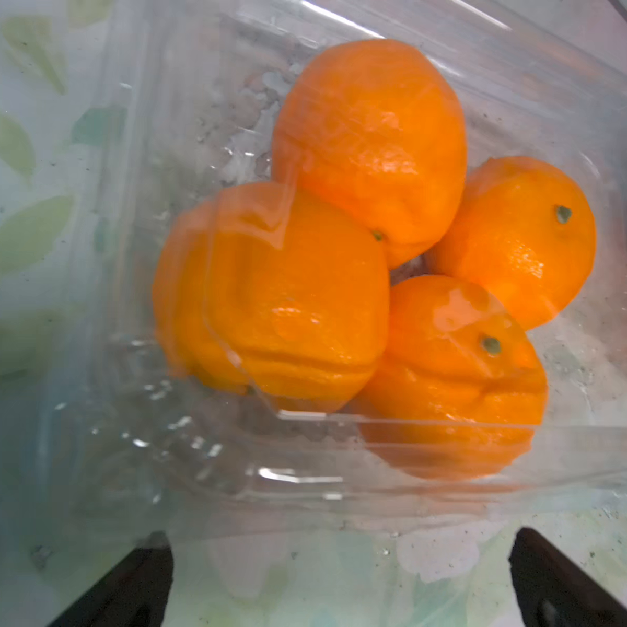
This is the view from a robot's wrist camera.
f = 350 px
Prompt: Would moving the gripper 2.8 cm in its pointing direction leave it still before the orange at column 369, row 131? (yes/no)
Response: yes

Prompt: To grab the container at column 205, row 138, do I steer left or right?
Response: left

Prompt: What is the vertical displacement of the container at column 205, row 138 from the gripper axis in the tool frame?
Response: up by 9.0 cm

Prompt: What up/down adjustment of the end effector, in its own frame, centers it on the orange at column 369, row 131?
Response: up by 9.1 cm

